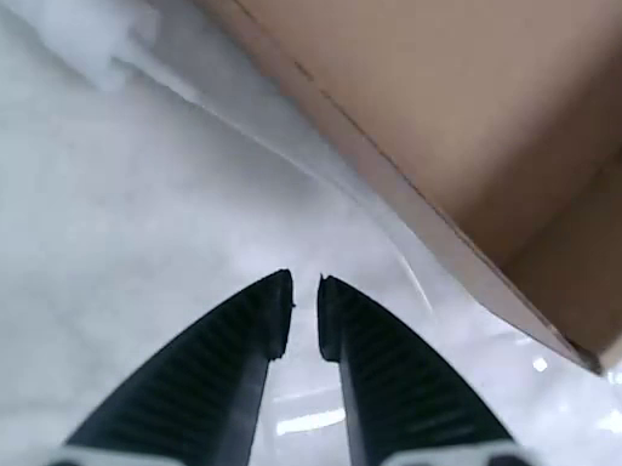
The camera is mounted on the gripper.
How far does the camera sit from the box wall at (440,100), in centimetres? 15.9 cm
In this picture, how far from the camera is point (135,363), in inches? 6.1 in
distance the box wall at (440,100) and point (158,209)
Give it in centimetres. 8.7 cm
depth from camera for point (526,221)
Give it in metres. 0.165 m
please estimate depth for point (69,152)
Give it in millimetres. 149 mm
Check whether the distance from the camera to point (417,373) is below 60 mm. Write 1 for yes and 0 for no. 0
